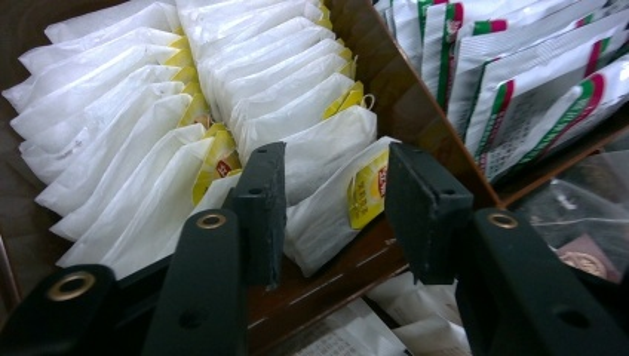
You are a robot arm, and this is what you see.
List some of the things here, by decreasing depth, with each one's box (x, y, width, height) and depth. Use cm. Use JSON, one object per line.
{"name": "white sachet packet", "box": [228, 53, 119, 83], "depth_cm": 11.9}
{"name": "white sachet packet", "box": [234, 73, 121, 90], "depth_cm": 11.7}
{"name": "white sachet packet", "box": [466, 10, 163, 149], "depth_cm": 11.6}
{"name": "white sachet packet", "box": [283, 105, 94, 101], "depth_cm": 11.5}
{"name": "white sachet packet", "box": [283, 136, 112, 141], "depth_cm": 11.4}
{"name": "white sachet packet", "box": [199, 27, 136, 93], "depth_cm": 11.2}
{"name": "white sachet packet", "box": [224, 39, 120, 71], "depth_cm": 11.1}
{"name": "white sachet packet", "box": [447, 0, 158, 138], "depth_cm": 10.9}
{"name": "white sachet packet", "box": [45, 0, 133, 43], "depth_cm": 10.5}
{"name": "white sachet packet", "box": [50, 93, 141, 147], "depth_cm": 10.4}
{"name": "white sachet packet", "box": [481, 55, 148, 124], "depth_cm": 10.3}
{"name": "white sachet packet", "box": [3, 44, 166, 69], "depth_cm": 10.1}
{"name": "white sachet packet", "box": [21, 65, 160, 88], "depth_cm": 10.1}
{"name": "white sachet packet", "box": [19, 27, 162, 49], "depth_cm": 10.0}
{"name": "white sachet packet", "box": [99, 138, 113, 141], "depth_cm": 10.0}
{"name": "white sachet packet", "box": [10, 47, 167, 92], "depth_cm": 9.9}
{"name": "white sachet packet", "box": [36, 95, 154, 122], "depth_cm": 9.5}
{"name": "white sachet packet", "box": [393, 316, 79, 40], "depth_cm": 9.5}
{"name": "white sachet packet", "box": [21, 82, 163, 102], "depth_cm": 9.5}
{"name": "white sachet packet", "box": [58, 123, 147, 144], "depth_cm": 9.4}

